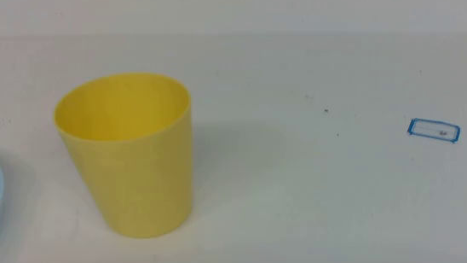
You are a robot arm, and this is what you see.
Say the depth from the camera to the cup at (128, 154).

Maybe 10.6 inches.

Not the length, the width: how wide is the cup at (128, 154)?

Somewhere near 2.6 inches.

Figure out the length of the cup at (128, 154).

It comes to about 4.0 inches.

